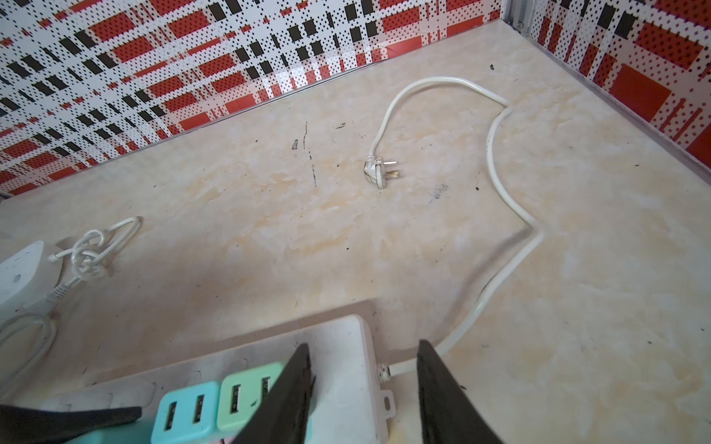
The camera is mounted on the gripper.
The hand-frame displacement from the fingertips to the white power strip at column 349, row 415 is 7 mm left, 91 mm down and 29 mm forward.
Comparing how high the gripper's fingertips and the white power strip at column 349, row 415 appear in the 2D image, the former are higher.
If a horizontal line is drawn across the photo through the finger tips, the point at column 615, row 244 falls above it.
